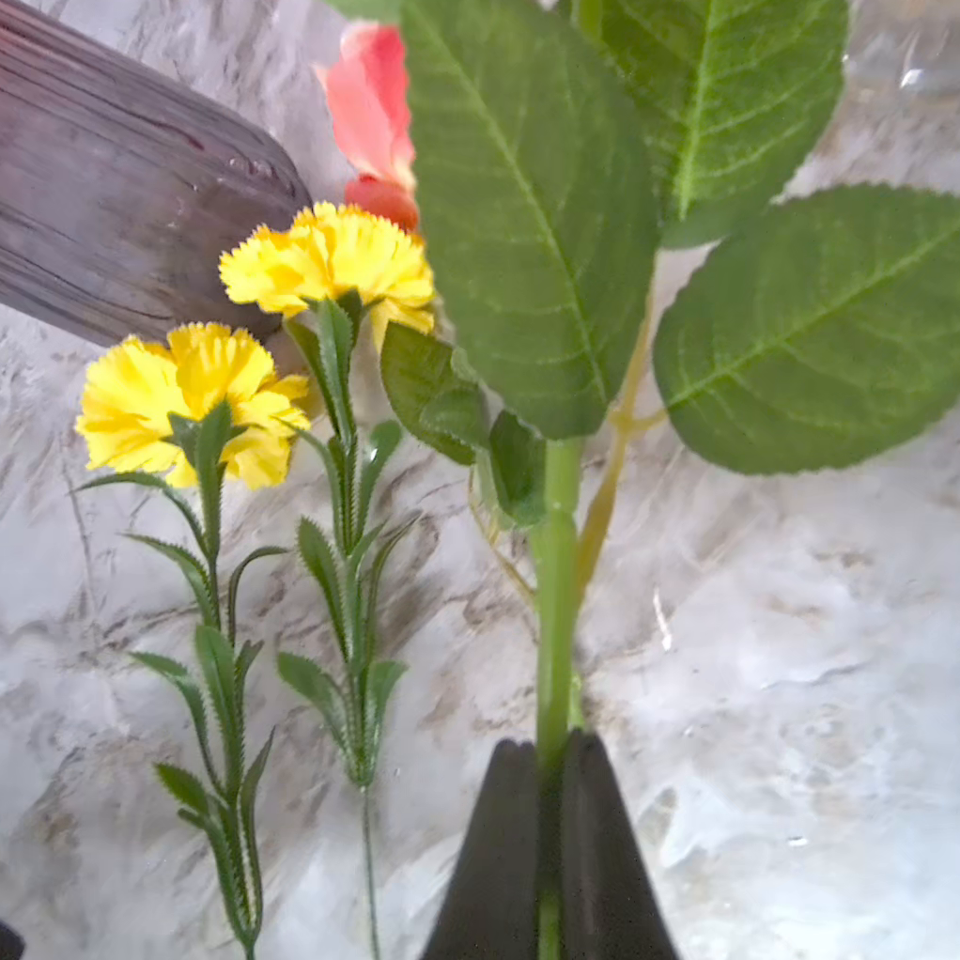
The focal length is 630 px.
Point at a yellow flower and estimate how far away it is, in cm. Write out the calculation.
Position in the image: (147, 381)
Edge pixels: (82, 402), (297, 407)
Size in pixels = √((297 - 82)² + (407 - 402)²) = 215 px
True size ≈ 7.3 cm
Depth = focal length · true size / size in pixels = 630 · 7.3 / 215 = 21.4 cm
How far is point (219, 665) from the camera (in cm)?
21.9
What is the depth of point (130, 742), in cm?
27.4
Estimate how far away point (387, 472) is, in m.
0.247
